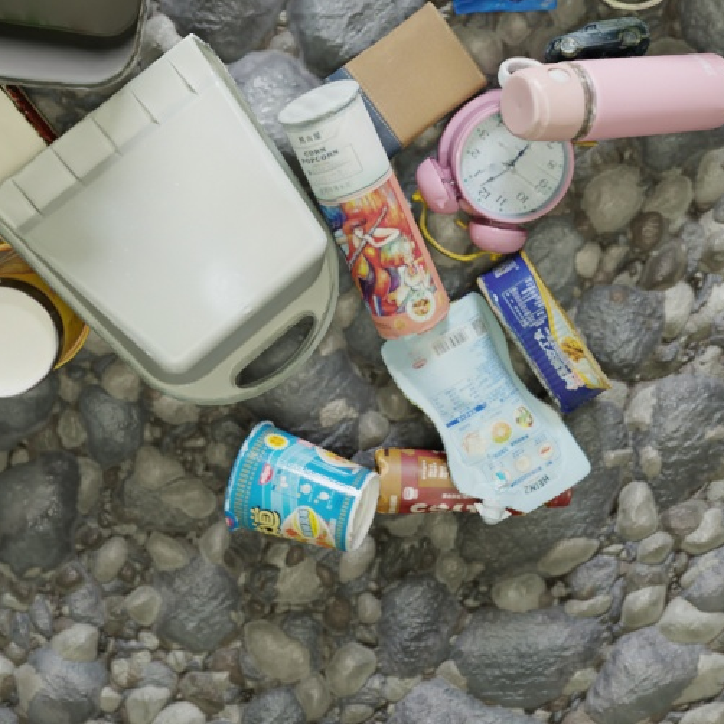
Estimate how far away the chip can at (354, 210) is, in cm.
110.1
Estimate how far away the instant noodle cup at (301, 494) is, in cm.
112.8
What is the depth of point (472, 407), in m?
1.13
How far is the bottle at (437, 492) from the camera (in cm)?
117.8
